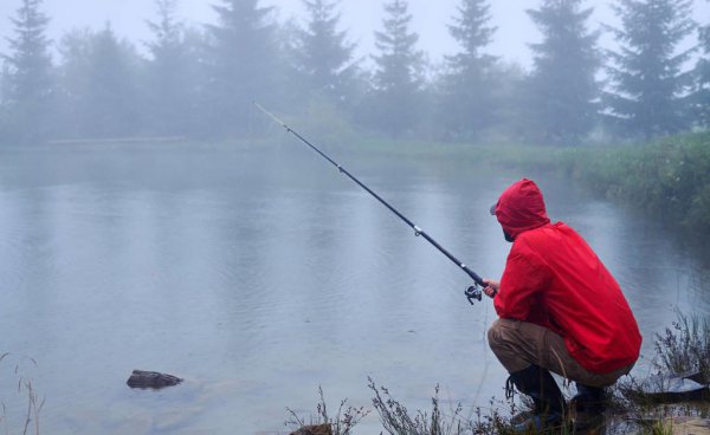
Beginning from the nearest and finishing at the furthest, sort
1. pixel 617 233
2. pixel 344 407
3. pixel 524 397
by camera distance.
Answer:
pixel 524 397
pixel 344 407
pixel 617 233

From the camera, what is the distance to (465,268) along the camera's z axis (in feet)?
15.9

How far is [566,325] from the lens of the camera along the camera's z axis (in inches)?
148

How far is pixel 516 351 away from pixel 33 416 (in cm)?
344

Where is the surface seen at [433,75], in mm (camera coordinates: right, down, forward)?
(4352, -7886, 43906)

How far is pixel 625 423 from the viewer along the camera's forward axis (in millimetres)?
3980

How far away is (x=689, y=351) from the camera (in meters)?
5.28

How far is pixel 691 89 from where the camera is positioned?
102ft

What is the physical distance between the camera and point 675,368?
5043mm

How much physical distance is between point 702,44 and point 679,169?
1322cm

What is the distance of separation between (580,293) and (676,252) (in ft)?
29.0

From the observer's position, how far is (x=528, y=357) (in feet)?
12.9

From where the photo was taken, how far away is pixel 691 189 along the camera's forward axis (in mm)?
13633

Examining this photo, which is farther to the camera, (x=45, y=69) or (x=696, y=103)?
(x=45, y=69)

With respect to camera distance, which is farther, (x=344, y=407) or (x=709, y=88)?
(x=709, y=88)

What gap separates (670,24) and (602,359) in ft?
102

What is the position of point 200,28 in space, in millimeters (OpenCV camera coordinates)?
(-10492, -12823, 53938)

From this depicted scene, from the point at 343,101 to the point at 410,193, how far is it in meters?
24.1

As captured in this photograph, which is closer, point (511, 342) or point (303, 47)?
point (511, 342)

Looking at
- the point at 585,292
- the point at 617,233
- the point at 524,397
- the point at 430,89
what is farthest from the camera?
the point at 430,89

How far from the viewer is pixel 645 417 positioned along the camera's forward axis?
3.86 meters

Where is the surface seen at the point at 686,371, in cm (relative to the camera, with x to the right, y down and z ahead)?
(202, 94, 484)

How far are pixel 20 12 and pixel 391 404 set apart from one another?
4691cm
